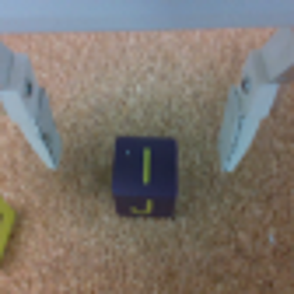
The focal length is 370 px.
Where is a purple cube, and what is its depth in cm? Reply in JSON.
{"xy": [145, 169], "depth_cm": 19.1}
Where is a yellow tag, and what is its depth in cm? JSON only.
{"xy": [8, 215], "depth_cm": 21.2}
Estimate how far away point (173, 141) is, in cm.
19.9
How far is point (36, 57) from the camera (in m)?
0.274
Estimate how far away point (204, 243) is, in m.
0.214
